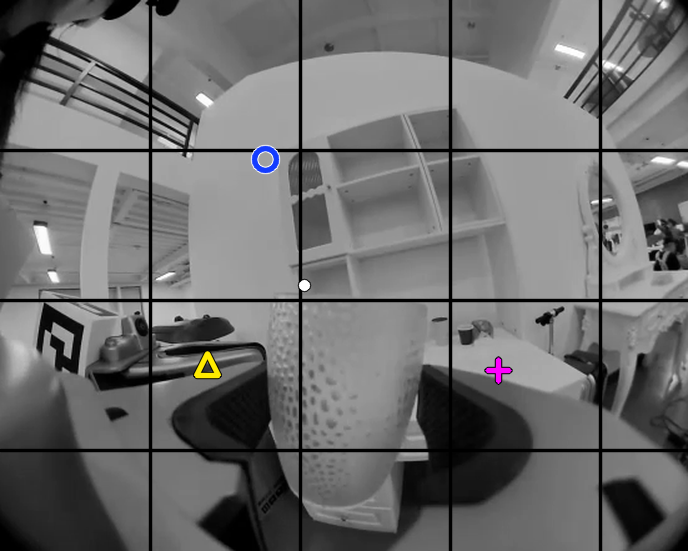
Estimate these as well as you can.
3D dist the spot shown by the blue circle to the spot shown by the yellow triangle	161.4 cm
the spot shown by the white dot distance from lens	93.7 cm
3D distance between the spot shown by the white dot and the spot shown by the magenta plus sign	88.7 cm
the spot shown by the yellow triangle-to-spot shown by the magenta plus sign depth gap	38.3 cm
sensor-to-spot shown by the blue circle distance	127.9 cm
